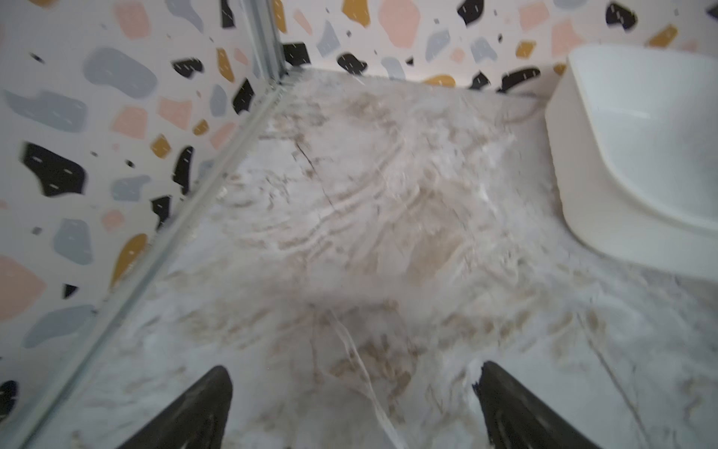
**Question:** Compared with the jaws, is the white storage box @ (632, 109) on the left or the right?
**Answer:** right

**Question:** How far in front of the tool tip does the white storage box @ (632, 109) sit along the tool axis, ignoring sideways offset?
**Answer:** 258 mm

